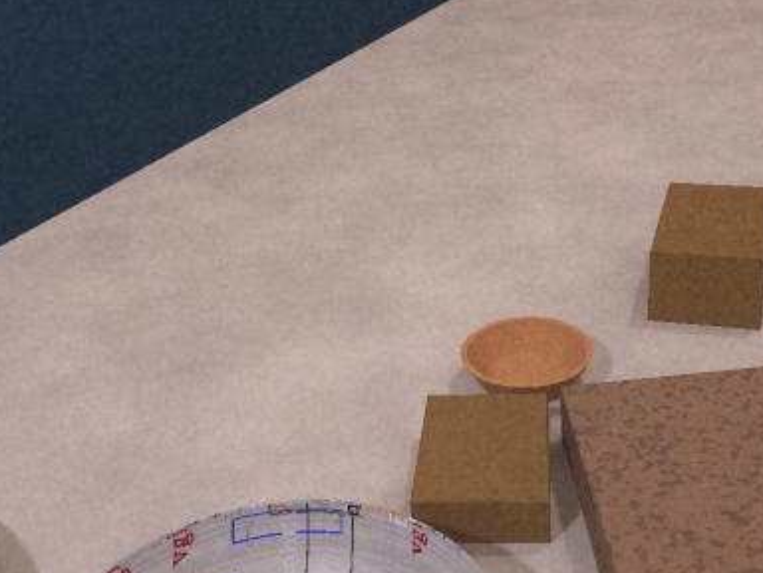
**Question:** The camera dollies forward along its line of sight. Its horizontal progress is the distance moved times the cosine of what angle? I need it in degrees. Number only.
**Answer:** 28

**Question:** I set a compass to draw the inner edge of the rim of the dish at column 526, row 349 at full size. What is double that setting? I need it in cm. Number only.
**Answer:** 5.1

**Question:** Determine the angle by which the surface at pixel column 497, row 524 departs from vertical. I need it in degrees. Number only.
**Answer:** 0

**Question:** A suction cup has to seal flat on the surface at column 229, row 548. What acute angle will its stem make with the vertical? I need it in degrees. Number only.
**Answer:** 57

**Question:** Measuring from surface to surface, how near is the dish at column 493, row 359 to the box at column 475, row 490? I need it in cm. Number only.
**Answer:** 1.0

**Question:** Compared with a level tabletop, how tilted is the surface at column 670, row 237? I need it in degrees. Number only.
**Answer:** 0

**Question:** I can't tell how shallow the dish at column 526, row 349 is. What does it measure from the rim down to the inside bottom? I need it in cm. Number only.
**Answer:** 1.3

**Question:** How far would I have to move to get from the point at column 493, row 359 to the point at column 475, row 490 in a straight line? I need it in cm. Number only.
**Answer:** 10.8

